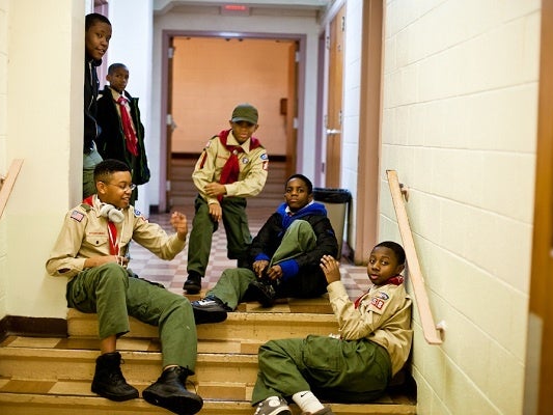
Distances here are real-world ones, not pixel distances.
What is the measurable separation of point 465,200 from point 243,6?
618cm

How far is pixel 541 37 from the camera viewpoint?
6.40 feet

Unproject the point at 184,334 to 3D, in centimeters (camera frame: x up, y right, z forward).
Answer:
(-57, -41, 358)

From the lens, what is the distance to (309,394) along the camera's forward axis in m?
3.31

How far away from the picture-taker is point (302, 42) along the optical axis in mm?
8960

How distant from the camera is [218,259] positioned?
5755 mm

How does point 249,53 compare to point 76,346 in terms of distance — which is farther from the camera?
point 249,53

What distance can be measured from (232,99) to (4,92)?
31.4ft

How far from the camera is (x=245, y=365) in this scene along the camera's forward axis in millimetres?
3694

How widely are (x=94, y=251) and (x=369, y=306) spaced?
1333 millimetres

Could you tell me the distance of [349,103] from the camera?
6.23 meters

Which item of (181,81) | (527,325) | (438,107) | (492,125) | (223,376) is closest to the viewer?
(527,325)

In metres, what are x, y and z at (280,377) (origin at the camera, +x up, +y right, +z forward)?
(-0.71, 0.02, 3.38)

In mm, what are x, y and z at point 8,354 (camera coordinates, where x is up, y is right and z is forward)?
(-675, -1231, 3694)

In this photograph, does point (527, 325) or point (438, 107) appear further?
point (438, 107)

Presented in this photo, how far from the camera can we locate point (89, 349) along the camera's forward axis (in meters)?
3.72

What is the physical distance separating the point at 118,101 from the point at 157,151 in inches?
163

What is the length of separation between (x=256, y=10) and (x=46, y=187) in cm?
543

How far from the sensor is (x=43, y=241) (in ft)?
12.6

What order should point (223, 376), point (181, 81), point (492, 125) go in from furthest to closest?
point (181, 81), point (223, 376), point (492, 125)

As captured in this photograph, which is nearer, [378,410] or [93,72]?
[378,410]

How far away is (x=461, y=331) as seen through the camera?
2.87 meters

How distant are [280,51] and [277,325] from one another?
9.95m
